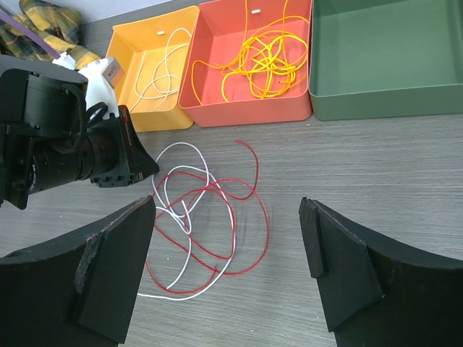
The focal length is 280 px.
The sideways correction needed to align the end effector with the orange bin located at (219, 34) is 23 mm left.
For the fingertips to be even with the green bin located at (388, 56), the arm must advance 287 mm.
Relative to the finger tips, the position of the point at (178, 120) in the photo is higher.
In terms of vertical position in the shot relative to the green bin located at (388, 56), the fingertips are further down.
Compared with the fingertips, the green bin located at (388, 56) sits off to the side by 214 mm right.
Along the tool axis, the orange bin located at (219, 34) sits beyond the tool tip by 434 mm.
